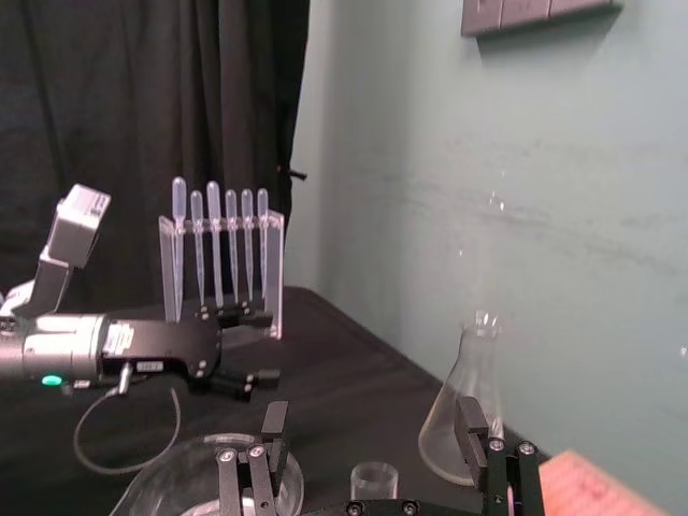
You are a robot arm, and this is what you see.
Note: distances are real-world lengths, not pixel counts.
point-to-point distance pixel (337, 161)–pixel (48, 359) - 1024 millimetres
camera depth of pixel (337, 161) - 1264 millimetres
distance from pixel (429, 325) to pixel (381, 187) - 371 millimetres
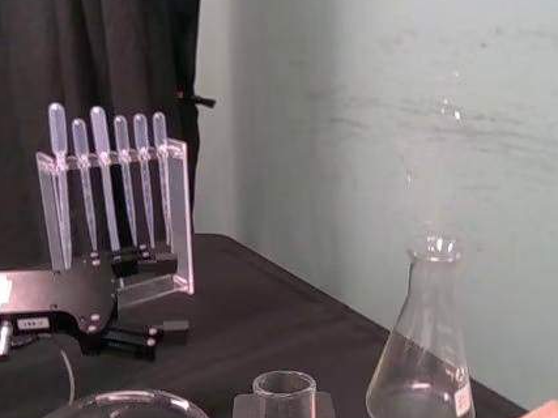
point-to-point distance pixel (465, 294)–pixel (336, 128) - 399 millimetres
camera depth of pixel (377, 8) - 887 millimetres
distance from pixel (363, 263) to pixel (377, 8) - 460 millimetres
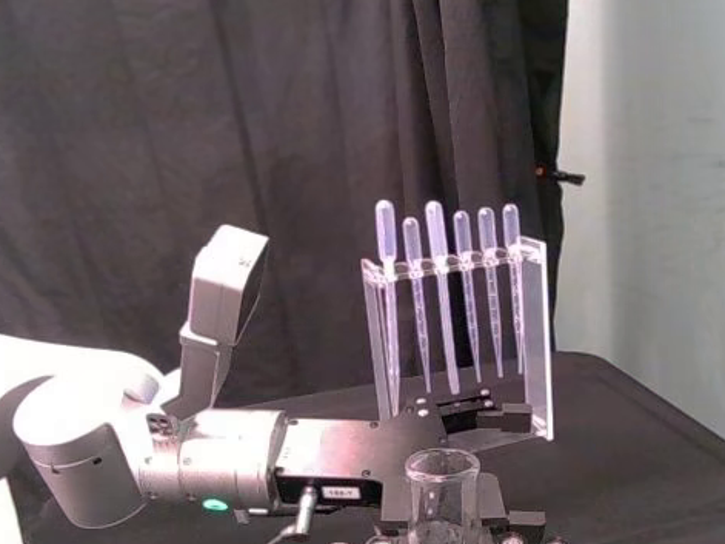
point-to-point distance pixel (233, 190)–pixel (63, 76) - 386 millimetres
camera depth of pixel (324, 130) - 1175 millimetres
distance from pixel (102, 386) to pixel (324, 130) - 876 millimetres
